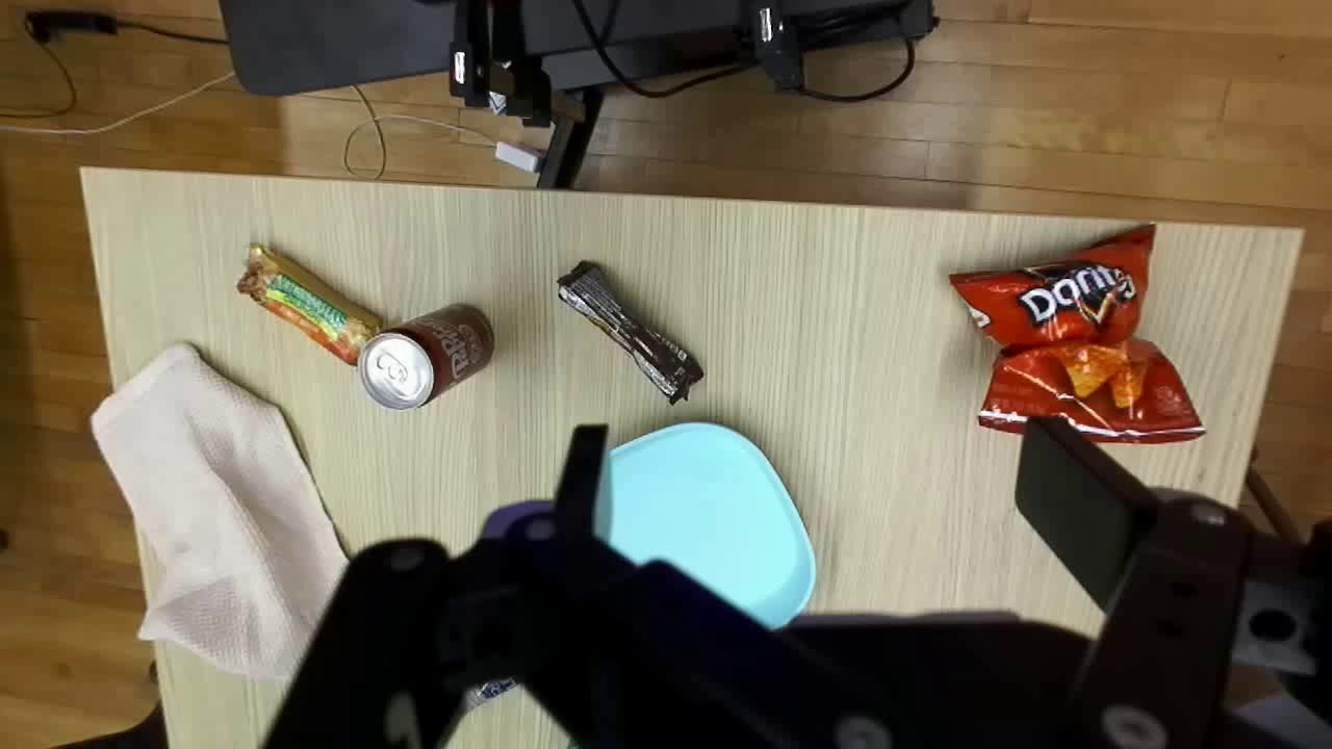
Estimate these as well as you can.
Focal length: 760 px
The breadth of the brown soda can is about 5 cm.
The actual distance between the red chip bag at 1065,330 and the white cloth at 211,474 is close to 66 cm.
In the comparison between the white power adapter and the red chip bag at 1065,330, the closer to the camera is the red chip bag.
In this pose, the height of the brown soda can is 10 cm.
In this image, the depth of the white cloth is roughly 63 cm.
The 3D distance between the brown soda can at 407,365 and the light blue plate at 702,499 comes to 25 cm.
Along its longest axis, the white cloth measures 29 cm.
